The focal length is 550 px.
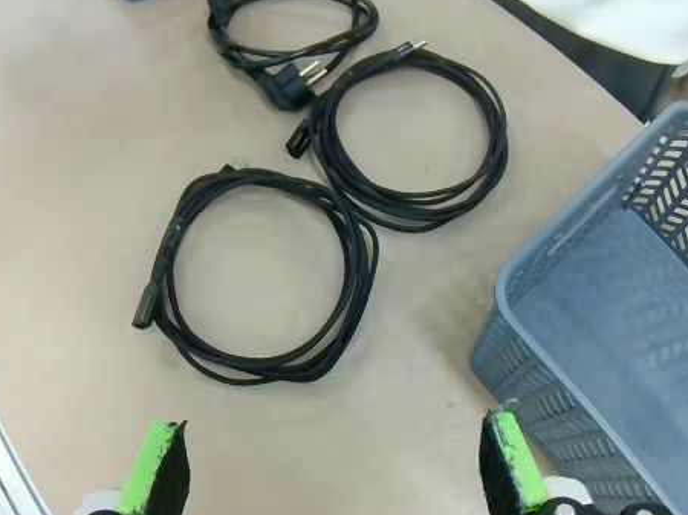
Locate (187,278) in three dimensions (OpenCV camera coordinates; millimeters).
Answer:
(-117, 16, 404)

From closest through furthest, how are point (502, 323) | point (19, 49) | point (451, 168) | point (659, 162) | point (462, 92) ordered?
point (502, 323) → point (659, 162) → point (451, 168) → point (462, 92) → point (19, 49)

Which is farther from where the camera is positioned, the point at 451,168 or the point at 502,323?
the point at 451,168

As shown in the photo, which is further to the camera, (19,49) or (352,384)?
(19,49)

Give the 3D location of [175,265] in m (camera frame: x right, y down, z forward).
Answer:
(-0.128, 0.005, 0.408)

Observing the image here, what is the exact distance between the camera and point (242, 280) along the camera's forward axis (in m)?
0.403

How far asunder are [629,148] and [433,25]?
0.277 meters

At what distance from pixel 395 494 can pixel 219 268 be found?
0.676 feet

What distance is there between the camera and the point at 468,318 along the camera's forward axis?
39.1cm

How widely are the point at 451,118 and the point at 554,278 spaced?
163mm

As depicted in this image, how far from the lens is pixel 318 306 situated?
39.5 centimetres

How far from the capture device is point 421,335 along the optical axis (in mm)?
386

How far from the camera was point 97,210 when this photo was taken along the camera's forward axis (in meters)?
0.428

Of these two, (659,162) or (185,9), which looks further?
(185,9)

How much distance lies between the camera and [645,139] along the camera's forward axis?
0.308 m

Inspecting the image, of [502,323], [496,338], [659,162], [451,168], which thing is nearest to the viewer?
[502,323]

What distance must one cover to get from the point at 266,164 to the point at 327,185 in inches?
2.13

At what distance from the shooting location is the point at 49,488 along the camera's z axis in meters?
0.337

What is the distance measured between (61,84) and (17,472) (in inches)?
15.47

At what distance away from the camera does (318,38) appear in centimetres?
50.1

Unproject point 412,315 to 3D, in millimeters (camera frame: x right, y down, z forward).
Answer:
(49, 41, 392)

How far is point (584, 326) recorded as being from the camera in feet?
1.263

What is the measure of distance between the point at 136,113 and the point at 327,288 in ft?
0.798
